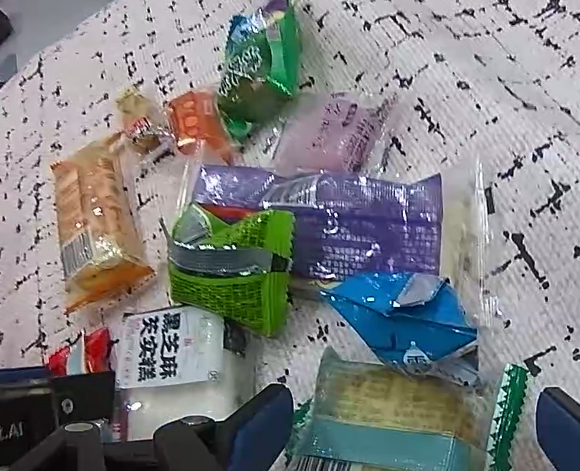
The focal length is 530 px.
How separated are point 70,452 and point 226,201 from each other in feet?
0.438

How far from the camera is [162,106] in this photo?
30.4 cm

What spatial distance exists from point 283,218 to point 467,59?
118mm

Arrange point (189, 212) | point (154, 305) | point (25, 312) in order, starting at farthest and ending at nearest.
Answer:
point (25, 312)
point (154, 305)
point (189, 212)

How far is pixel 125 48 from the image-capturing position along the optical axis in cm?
34.9

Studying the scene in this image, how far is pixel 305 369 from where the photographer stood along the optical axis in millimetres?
200

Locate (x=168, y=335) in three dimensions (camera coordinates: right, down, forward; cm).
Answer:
(-4.7, 3.6, 19.6)

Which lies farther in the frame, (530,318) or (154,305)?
(154,305)

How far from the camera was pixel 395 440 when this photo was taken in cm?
14.6

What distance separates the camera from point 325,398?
0.169 m

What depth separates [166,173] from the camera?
278 millimetres

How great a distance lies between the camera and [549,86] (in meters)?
0.218

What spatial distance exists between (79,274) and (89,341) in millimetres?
32

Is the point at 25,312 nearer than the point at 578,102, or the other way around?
the point at 578,102

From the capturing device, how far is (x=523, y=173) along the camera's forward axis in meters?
0.188

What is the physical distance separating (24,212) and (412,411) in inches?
10.82

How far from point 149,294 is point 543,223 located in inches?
6.86

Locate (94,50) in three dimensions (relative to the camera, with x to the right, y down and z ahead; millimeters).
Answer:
(-150, -135, 363)

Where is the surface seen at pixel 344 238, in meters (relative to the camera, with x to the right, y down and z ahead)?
(0.019, 0.001, 0.189)

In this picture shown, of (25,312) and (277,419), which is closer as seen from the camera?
(277,419)

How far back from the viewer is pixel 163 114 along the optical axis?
29.1 centimetres

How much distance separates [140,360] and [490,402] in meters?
0.128

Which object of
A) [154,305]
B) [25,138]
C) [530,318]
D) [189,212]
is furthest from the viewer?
[25,138]
